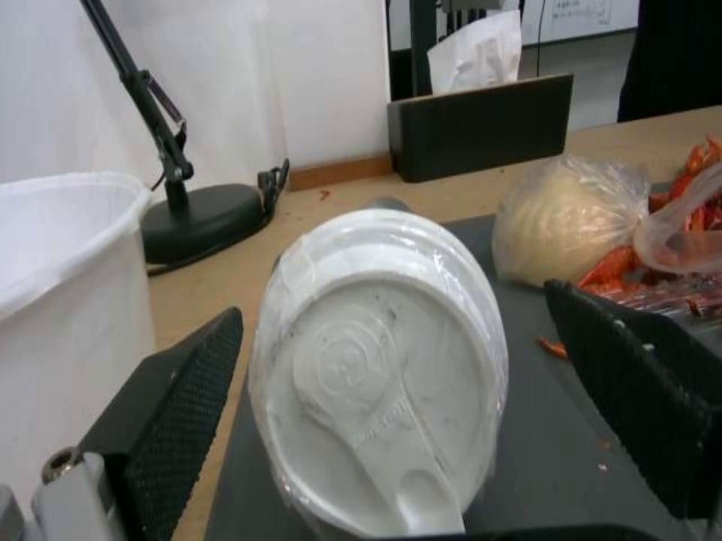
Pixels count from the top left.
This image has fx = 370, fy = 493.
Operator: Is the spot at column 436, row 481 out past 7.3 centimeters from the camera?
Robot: yes
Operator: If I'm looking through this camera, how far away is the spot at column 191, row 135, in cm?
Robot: Close to 55.2 centimeters.
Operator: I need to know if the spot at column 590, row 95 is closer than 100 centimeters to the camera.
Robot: no
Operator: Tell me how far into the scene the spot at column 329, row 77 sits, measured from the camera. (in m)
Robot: I'd say 0.504 meters.
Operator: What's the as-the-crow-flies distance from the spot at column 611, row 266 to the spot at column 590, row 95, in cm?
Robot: 293.6 centimeters or so.
